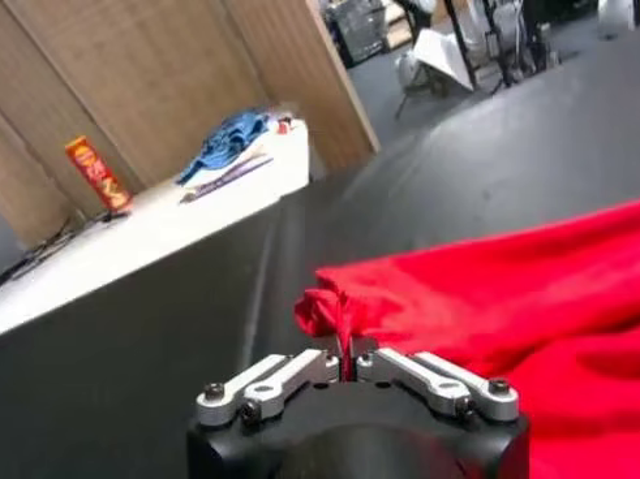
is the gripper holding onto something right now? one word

Yes

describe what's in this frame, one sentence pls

A robot gripper pinches a piece of red cloth over a black surface, with a white surface holding a red tube-shaped package and some blue fabric in the background.

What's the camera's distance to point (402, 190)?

about 46.5 centimeters

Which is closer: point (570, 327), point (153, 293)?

point (570, 327)

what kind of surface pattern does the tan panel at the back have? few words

Wood-grain look

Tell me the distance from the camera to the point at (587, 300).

about 24.3 centimeters

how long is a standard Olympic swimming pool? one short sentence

An Olympic swimming pool is 50 metres long.

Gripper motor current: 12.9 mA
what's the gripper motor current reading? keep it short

12.9 mA

